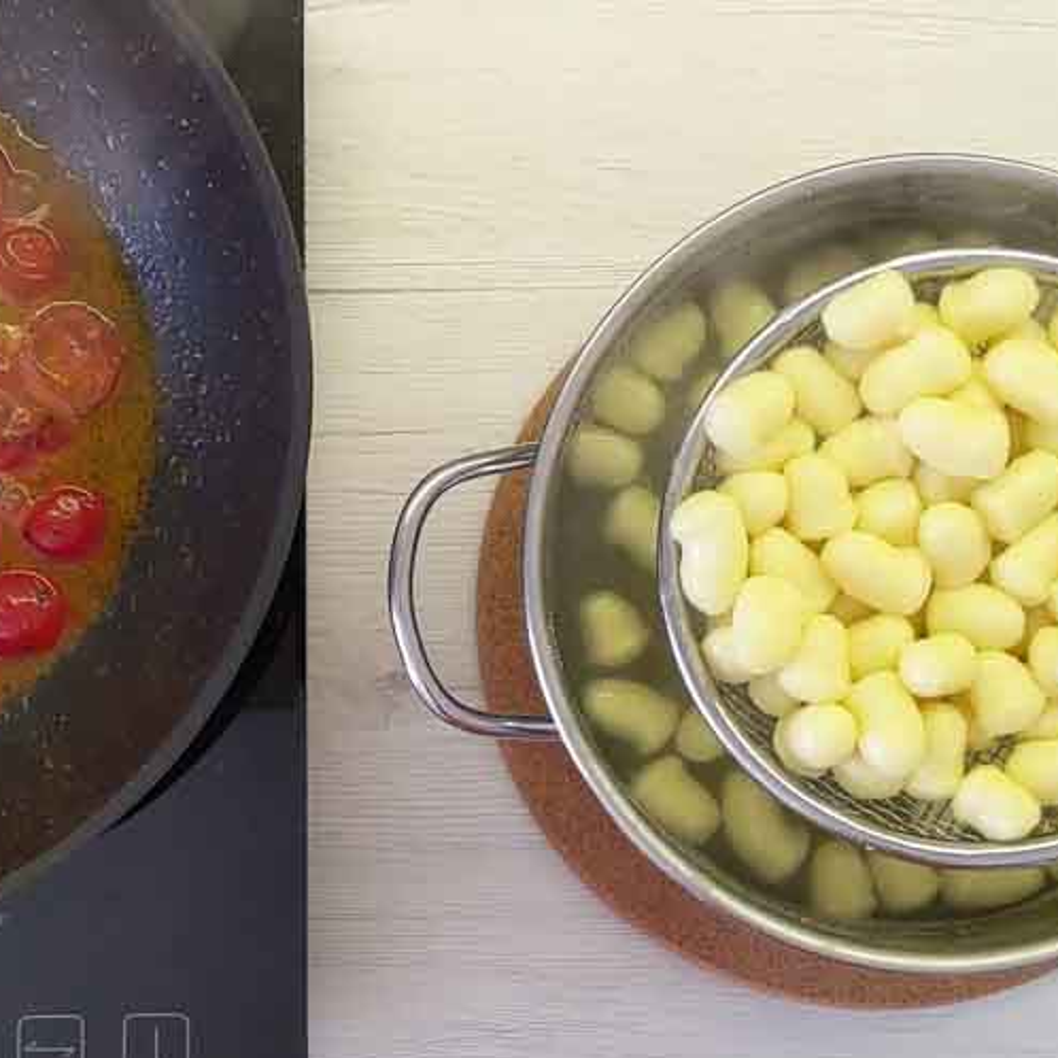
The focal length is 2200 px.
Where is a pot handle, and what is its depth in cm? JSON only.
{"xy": [411, 598], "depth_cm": 58.6}
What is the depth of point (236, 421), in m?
0.618
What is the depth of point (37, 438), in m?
0.631
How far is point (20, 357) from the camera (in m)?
0.630
